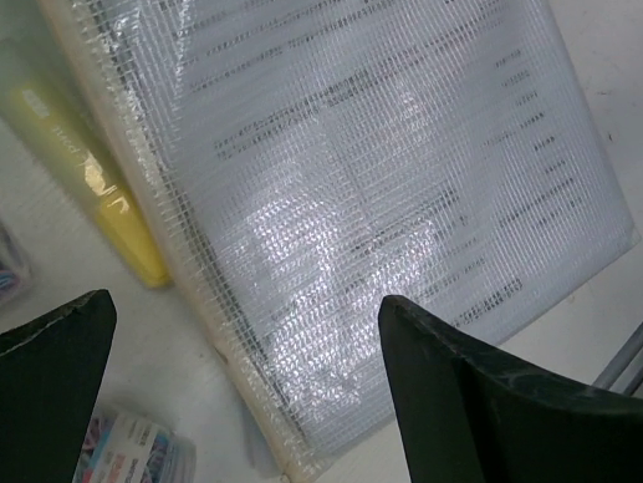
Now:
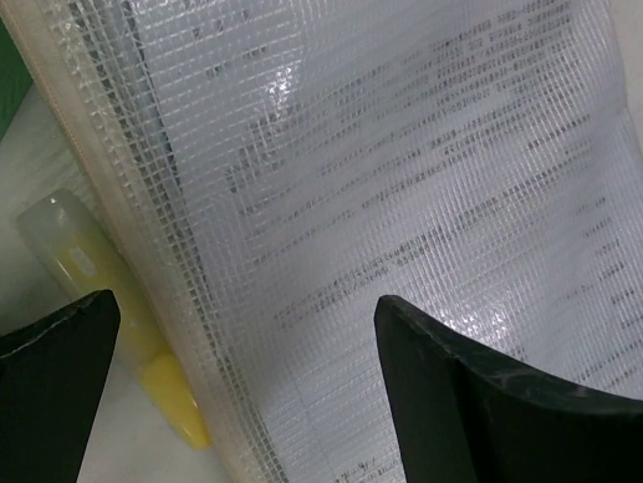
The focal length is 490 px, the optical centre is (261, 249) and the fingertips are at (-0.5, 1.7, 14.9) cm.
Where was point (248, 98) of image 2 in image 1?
out of view
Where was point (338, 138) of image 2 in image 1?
out of view
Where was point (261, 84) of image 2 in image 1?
out of view
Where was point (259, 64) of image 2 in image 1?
out of view
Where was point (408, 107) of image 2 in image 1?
out of view
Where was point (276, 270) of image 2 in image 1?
[212, 100]
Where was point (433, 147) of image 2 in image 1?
out of view
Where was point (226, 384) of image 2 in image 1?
[177, 212]
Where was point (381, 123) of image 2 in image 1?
out of view
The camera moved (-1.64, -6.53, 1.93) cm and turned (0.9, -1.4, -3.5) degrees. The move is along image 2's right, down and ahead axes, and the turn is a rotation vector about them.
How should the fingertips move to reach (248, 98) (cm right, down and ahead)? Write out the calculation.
Same point in image 1: out of view, so can't triangulate
Depth by eye ≈ 14.3 cm
Right of the camera = (x - centre x) × depth / focal length = (248 - 261) × 14.3 / 490 = -0.4 cm
Down from the camera = (y - centre y) × depth / focal length = (98 - 249) × 14.3 / 490 = -4.4 cm
From the fingertips = (right, down, depth) - fingertips = (-0.4, -4.4, 14.3) - (-0.5, 1.7, 14.9) = (0.1, -6.1, -0.6) cm
Between the fingers? no
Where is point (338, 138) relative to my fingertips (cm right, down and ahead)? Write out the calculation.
Same point in image 1: out of view, so can't triangulate
Depth by eye ≈ 17.2 cm
Right of the camera = (x - centre x) × depth / focal length = (338 - 261) × 17.2 / 490 = 2.7 cm
Down from the camera = (y - centre y) × depth / focal length = (138 - 249) × 17.2 / 490 = -3.9 cm
From the fingertips = (right, down, depth) - fingertips = (2.7, -3.9, 17.2) - (-0.5, 1.7, 14.9) = (3.2, -5.6, 2.3) cm
Between the fingers? no
